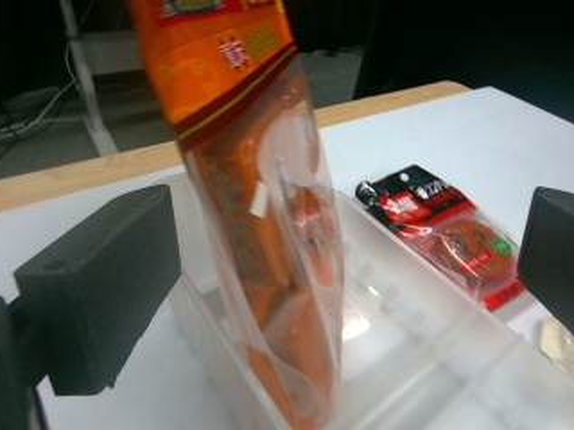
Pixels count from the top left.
From the lens, the surface at (205, 386) is about 23cm away.
Seen from the camera, the surface at (187, 371) lies at a depth of 23cm.
In camera coordinates, the surface at (483, 18) has a depth of 104cm.
The surface at (246, 355) appears at a camera distance of 14cm.
Along the camera's viewing axis, the surface at (237, 126) is 12cm out.
From the surface at (205, 386) to the surface at (483, 18) it is 120cm.
The range from the camera to the surface at (9, 137) is 165cm.
From the lens, the surface at (490, 43) is about 102cm away.
